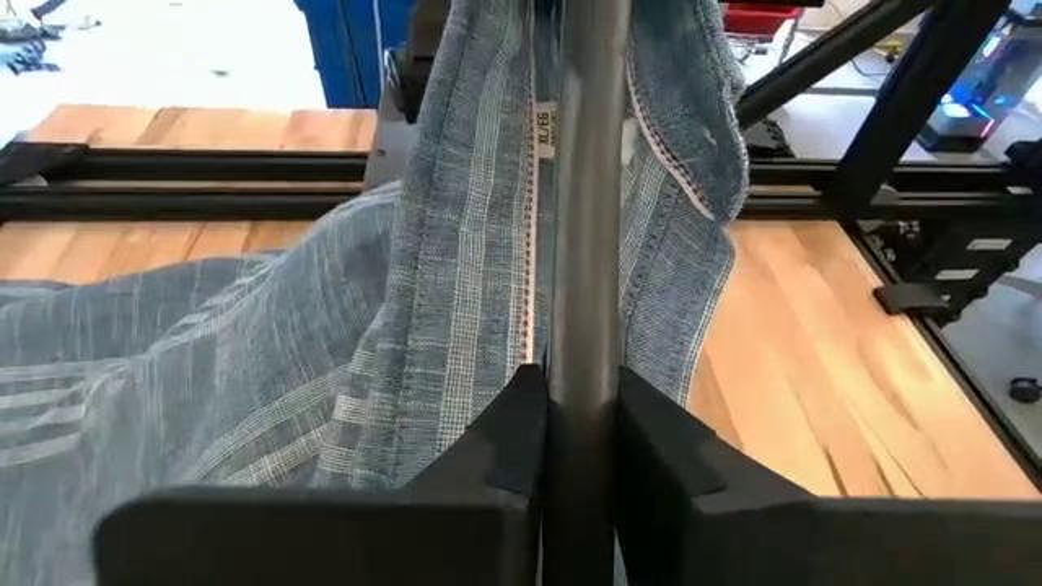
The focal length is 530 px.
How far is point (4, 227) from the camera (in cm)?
40.7
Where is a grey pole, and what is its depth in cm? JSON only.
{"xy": [583, 324], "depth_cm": 8.9}
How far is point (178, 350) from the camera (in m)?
0.240
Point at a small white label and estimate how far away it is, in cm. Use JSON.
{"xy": [985, 243], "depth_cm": 53.1}
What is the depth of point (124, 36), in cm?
229.4
